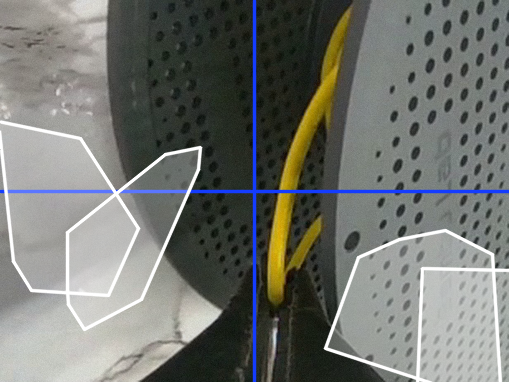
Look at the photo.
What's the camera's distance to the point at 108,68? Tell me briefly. Its depth is about 0.139 m.
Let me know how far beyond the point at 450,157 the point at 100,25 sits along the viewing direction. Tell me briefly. My estimate is 0.021 m.
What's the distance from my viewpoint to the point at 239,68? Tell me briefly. The depth is 0.154 m.
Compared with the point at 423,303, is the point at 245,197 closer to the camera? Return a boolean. false
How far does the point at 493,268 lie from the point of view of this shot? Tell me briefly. The point at 493,268 sits about 0.145 m away.
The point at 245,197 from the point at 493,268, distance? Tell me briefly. Straight line: 0.065 m.
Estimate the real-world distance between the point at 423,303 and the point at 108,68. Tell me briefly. Approximately 0.082 m.
